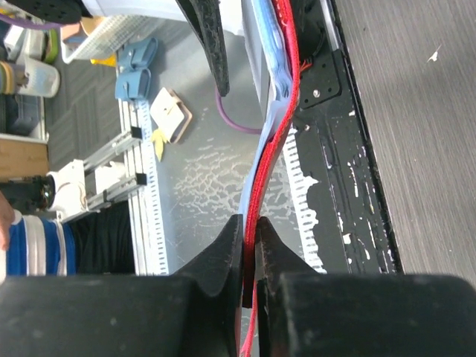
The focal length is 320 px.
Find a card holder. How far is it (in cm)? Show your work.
Position in the image: (130, 89)
Edges: (133, 71), (133, 100)
Apparent span = 100 - 71 = 29 px
Physical span ≈ 6.9 cm
Distance = focal length * physical span / apparent span = 320 * 6.9 / 29 = 76.1 cm
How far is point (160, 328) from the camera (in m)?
0.030
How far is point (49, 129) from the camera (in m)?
3.220
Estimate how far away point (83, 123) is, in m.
2.731
